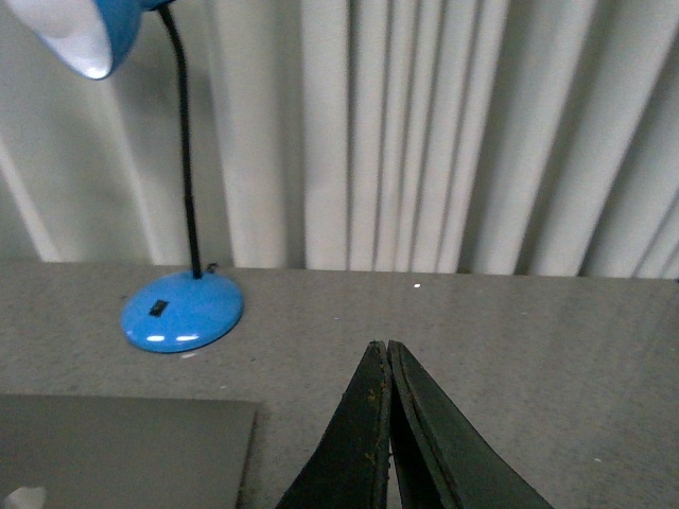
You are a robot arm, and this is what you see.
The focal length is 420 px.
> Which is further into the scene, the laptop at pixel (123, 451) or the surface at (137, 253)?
surface at (137, 253)
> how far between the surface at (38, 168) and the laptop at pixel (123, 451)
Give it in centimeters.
38.6
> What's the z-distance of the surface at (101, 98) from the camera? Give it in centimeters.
48.9
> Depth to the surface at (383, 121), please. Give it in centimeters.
47.1
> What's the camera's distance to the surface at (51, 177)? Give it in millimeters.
541
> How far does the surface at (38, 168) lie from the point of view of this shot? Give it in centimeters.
52.8
